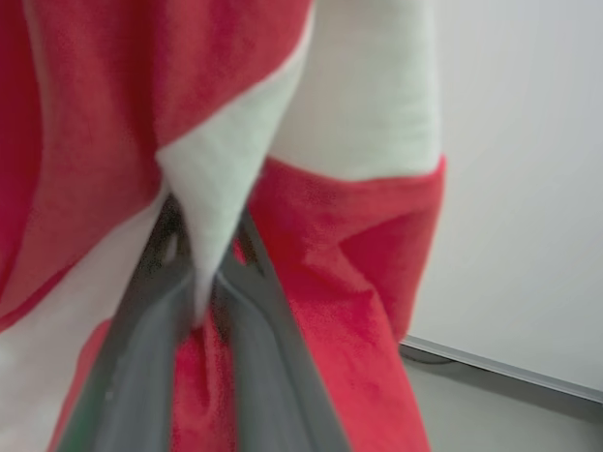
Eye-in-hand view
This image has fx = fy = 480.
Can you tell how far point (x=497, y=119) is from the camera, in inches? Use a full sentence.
From the viewpoint of this photo, point (x=497, y=119) is 22.3 inches away.

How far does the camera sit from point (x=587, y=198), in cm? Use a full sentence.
The depth of point (x=587, y=198) is 58.9 centimetres.

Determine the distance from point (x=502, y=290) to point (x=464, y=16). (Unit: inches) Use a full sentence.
The distance of point (x=502, y=290) from point (x=464, y=16) is about 13.8 inches.

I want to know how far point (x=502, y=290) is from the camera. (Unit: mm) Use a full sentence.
The z-distance from the camera to point (x=502, y=290) is 677 millimetres.

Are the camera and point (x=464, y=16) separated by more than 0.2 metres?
yes

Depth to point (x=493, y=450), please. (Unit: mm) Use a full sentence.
Point (x=493, y=450) lies at roughly 715 millimetres from the camera.

